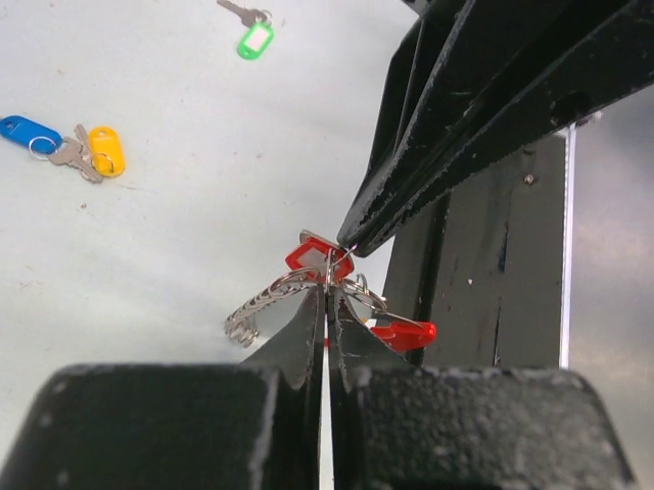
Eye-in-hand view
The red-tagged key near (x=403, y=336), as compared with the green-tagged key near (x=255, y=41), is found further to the right in the image.
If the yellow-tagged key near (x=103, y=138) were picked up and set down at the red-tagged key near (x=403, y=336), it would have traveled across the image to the right.
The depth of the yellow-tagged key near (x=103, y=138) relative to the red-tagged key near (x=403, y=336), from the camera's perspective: farther.
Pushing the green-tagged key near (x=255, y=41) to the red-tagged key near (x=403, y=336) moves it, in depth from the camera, closer
